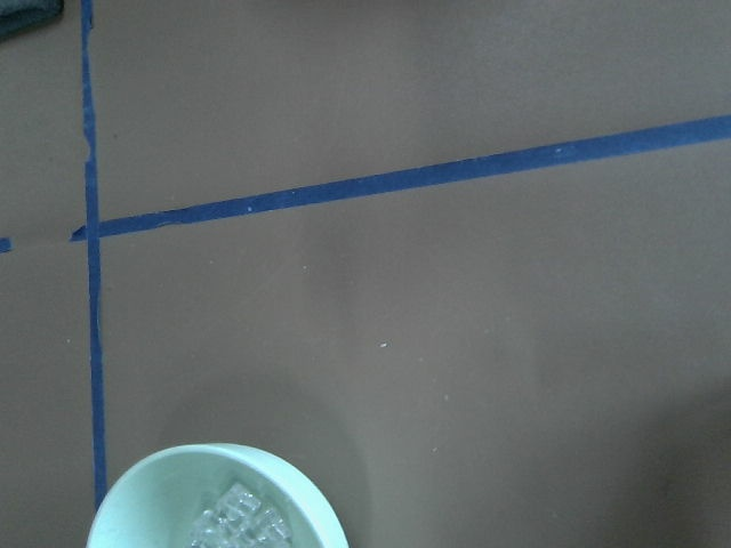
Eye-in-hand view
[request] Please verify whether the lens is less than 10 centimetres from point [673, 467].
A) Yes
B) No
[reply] B) No
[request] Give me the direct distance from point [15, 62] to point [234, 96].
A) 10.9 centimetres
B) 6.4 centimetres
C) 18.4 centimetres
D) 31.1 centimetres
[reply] C) 18.4 centimetres
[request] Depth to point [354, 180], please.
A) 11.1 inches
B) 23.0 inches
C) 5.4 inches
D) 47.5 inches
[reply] A) 11.1 inches
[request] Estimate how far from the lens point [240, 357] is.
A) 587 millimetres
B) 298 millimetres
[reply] B) 298 millimetres
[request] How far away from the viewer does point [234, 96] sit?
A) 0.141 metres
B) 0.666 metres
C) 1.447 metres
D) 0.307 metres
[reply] D) 0.307 metres
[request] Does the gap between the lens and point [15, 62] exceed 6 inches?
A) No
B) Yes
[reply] B) Yes
